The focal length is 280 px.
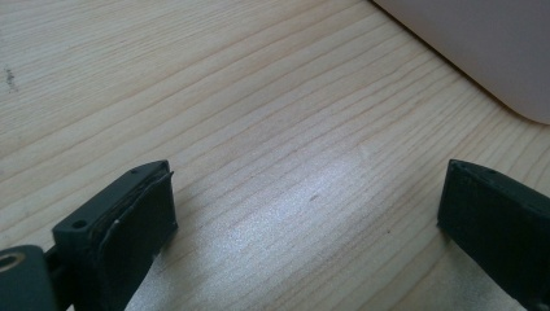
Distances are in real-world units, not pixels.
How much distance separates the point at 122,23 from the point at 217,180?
104 millimetres

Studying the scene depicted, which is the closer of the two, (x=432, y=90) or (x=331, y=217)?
(x=331, y=217)

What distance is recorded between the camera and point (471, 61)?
122mm

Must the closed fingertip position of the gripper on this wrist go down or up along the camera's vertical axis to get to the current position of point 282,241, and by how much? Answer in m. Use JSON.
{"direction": "down", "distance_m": 0.023}

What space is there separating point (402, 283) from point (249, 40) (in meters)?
0.122

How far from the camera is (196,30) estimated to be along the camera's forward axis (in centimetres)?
14.2

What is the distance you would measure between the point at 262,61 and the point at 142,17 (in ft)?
0.233

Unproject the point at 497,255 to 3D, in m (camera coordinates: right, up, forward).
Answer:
(0.055, -0.025, 0.068)

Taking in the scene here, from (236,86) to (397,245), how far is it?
0.091 m

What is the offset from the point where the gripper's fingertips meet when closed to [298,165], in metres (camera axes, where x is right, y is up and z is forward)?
(-0.001, 0.003, -0.003)

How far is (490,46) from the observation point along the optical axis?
112 millimetres

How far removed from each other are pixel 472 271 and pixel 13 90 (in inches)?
7.80

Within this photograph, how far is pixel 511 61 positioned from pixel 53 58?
0.659ft

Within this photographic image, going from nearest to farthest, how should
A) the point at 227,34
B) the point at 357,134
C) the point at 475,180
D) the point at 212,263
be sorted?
1. the point at 475,180
2. the point at 212,263
3. the point at 357,134
4. the point at 227,34

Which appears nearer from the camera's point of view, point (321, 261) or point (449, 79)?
point (321, 261)

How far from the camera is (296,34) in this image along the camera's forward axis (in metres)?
0.140

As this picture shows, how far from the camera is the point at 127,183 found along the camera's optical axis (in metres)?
0.069

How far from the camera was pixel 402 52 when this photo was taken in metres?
0.135

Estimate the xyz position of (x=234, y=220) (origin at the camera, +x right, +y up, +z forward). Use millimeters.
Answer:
(-14, -24, 100)

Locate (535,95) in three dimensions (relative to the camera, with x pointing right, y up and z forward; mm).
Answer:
(103, 23, 110)

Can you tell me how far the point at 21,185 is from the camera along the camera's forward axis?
105mm

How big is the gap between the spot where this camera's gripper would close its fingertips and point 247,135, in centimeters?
2.6

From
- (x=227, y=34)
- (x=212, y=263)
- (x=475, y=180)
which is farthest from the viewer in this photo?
(x=227, y=34)

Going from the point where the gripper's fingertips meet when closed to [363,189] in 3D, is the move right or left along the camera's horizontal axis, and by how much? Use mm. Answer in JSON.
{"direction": "right", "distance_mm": 23}

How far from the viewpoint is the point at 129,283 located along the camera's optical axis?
0.212 feet

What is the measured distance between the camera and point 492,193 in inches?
2.68

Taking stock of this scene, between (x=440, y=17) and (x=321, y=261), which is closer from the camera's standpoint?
(x=321, y=261)
